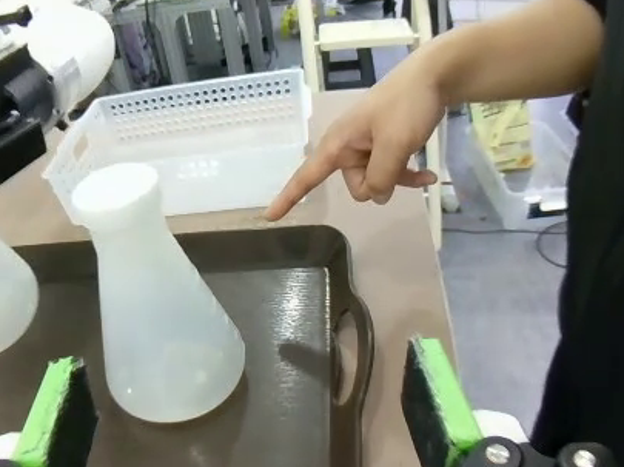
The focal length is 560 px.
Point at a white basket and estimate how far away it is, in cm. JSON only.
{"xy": [231, 113], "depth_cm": 72.9}
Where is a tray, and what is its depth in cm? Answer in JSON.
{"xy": [265, 466], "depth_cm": 33.8}
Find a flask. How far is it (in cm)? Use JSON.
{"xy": [173, 344], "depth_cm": 34.2}
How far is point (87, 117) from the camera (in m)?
0.69
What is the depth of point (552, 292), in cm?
153.8
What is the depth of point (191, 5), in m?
2.23
